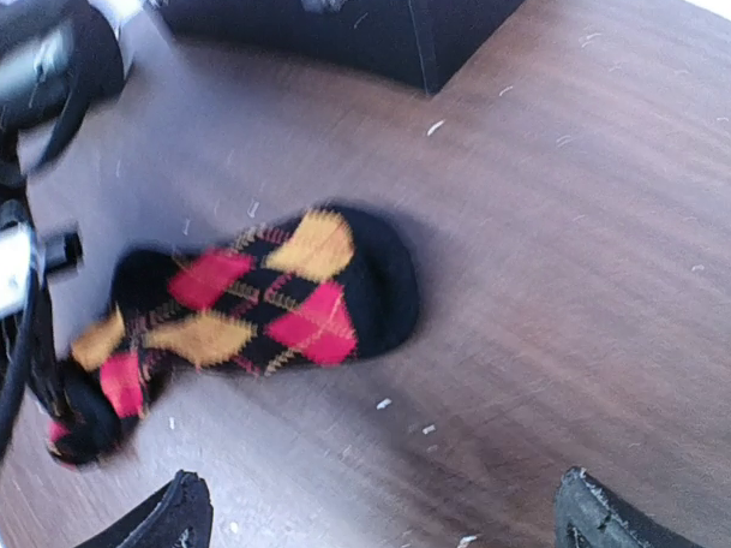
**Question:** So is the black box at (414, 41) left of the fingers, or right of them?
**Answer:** right

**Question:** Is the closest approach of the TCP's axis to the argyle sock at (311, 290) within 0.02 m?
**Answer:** no

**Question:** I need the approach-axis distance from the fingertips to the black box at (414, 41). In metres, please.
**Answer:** about 0.170 m

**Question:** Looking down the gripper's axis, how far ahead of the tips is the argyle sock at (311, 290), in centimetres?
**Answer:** about 10.4 cm

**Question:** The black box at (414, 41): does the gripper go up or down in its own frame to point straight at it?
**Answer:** up

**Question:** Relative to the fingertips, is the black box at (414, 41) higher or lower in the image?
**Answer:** higher

